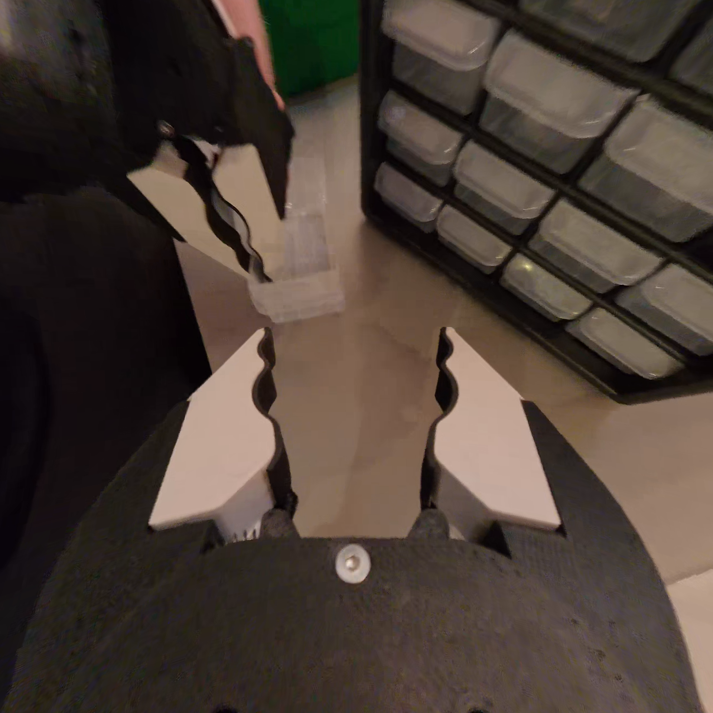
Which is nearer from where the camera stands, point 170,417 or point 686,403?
point 170,417

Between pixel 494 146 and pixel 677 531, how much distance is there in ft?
0.908

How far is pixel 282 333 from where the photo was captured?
0.251m

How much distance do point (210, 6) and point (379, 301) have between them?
0.607 feet

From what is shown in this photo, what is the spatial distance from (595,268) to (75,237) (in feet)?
1.360

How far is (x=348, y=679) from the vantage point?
0.038 metres

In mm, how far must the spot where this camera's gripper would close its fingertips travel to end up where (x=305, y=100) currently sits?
324

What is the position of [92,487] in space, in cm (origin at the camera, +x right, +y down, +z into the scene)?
(-19.4, 9.6, 21.9)

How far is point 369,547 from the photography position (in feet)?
0.169

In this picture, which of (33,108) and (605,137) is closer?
(33,108)

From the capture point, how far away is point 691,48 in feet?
0.320

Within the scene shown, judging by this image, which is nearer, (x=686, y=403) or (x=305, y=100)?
(x=686, y=403)

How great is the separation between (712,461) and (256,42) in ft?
1.260

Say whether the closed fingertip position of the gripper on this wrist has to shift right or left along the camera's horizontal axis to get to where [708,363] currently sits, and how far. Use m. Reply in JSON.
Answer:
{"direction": "right", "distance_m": 0.191}

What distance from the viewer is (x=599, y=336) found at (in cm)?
19.4

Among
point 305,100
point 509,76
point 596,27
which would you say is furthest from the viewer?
point 305,100

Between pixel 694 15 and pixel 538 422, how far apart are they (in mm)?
135

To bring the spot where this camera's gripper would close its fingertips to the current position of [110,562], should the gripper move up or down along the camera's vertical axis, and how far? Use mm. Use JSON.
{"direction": "down", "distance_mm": 51}

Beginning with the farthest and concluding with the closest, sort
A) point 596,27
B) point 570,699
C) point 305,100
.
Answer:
1. point 305,100
2. point 596,27
3. point 570,699

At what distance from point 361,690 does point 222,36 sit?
0.177 meters

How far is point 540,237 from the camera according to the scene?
0.182 meters

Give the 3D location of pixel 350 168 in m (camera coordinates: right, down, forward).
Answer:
(-0.006, -0.189, 0.300)

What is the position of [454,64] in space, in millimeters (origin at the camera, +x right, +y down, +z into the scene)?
(44, -132, 135)

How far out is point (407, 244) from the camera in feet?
0.865

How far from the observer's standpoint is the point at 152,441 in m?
0.075

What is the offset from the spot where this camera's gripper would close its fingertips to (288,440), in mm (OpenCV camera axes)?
(-52, 79, 74)

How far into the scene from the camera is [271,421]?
0.266 ft
